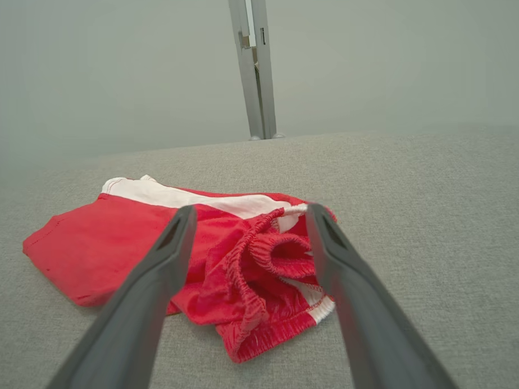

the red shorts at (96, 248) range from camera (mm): 253
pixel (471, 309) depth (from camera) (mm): 205
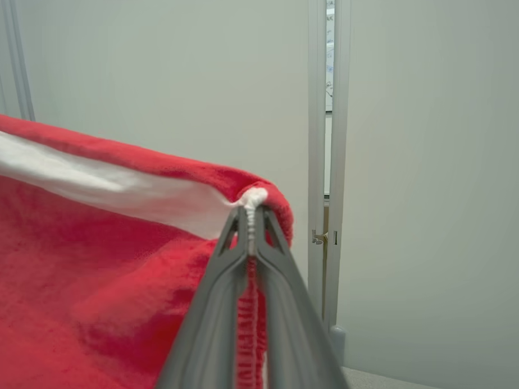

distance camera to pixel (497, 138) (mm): 528
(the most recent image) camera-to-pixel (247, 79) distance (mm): 669
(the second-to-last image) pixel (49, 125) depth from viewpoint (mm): 791
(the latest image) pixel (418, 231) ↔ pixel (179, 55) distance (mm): 719
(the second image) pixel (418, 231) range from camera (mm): 610
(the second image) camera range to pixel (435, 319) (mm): 634
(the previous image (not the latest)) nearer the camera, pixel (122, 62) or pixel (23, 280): pixel (23, 280)
